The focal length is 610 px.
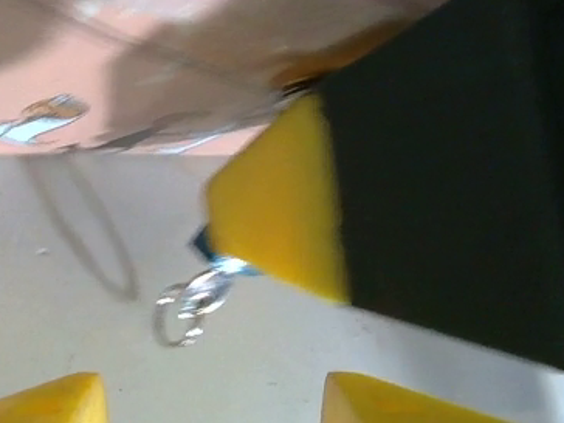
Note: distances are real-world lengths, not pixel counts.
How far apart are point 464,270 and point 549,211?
0.013 metres

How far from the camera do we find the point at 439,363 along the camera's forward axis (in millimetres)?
267

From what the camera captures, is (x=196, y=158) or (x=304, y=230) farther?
(x=196, y=158)

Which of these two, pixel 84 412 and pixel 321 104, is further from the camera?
pixel 321 104

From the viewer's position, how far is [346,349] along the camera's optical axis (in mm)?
216

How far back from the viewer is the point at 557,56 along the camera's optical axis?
0.082 m

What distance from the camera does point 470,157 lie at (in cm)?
8.5

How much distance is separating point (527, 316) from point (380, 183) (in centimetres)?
2.6

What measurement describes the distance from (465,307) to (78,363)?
8.7cm

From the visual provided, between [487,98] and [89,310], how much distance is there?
9.8 cm

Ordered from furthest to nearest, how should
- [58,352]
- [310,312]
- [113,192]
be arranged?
1. [310,312]
2. [113,192]
3. [58,352]

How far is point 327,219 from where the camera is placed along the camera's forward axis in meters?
0.099

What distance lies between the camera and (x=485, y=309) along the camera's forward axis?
0.084 meters

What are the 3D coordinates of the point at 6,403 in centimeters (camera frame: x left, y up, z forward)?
(3.6, -2.5, 7.7)

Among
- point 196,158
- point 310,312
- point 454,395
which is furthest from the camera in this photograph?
point 454,395

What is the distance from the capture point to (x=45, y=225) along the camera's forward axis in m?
0.135

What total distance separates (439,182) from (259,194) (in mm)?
33

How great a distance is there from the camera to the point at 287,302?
0.647 ft

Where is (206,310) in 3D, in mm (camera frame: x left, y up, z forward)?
(20, -27, 165)

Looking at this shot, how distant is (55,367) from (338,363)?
107mm

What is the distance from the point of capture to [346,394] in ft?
0.277

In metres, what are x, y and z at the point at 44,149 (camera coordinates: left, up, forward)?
(0.053, 0.014, 0.130)

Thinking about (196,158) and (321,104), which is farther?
(196,158)
